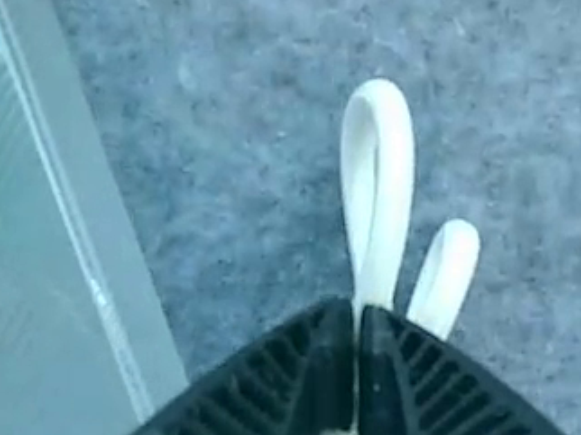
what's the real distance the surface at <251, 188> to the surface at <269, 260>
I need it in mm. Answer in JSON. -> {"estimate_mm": 14}
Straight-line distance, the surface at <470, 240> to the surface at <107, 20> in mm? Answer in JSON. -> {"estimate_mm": 82}
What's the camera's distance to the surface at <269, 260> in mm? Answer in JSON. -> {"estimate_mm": 155}
